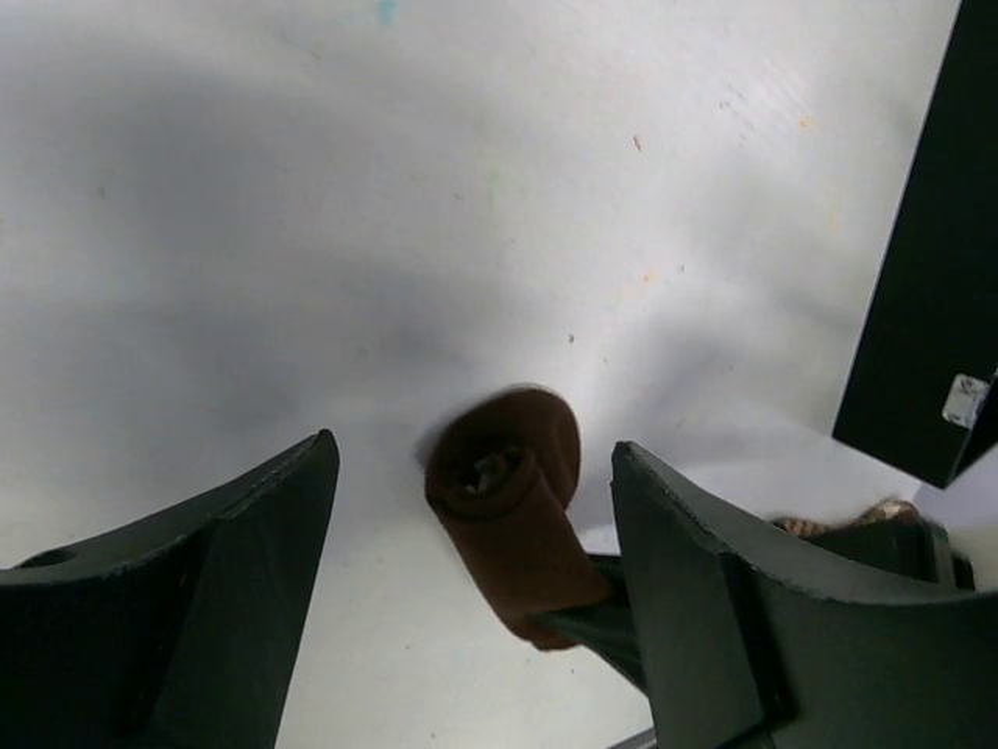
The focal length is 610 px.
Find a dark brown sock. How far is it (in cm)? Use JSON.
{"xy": [504, 464], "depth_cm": 22.0}
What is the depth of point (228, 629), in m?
0.091
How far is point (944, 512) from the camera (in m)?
0.658
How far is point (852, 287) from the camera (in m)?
0.366
